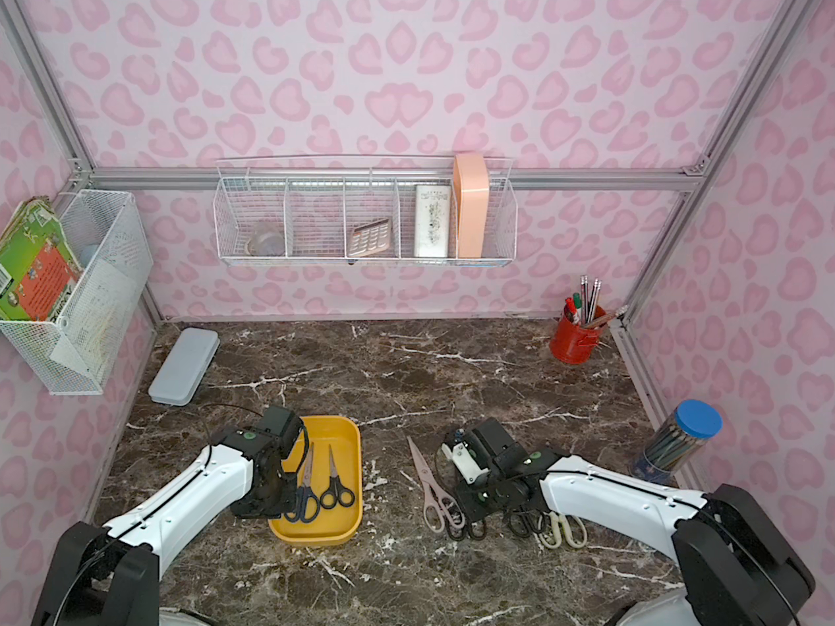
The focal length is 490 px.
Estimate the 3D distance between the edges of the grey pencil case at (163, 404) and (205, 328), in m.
0.212
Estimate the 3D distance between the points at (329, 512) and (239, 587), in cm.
19.5
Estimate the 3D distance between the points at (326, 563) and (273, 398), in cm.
37.8
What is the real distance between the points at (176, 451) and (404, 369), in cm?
52.2
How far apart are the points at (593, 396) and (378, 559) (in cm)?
59.1
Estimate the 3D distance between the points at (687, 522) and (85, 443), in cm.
101.6
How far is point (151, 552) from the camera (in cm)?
45.0
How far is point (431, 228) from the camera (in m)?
0.947
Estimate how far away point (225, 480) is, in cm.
56.3
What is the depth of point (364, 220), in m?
1.030
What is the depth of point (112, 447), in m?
1.074
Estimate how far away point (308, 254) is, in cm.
112.4
